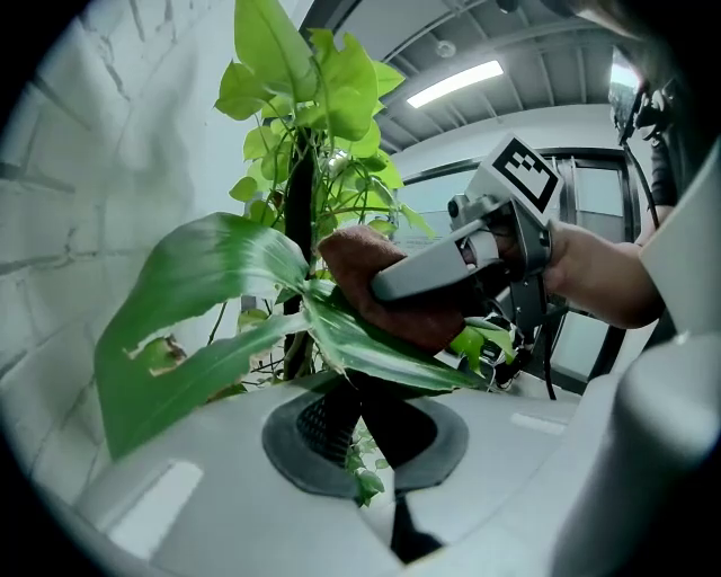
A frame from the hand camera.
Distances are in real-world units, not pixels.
[request] I'm wondering how far the spot at pixel column 447, row 201 is from the spot at pixel column 419, row 166. No need to be exact. Write numbers in words.
[reply] ninety-seven centimetres
[request] Find the distance between the spot at pixel column 447, row 201 and the camera. No need to be exact. Write numbers in words.
[reply] two hundred thirty-seven centimetres
[request] Out of the spot at pixel column 420, row 234 and the spot at pixel column 397, row 207, which one is the farther away?
[reply] the spot at pixel column 420, row 234
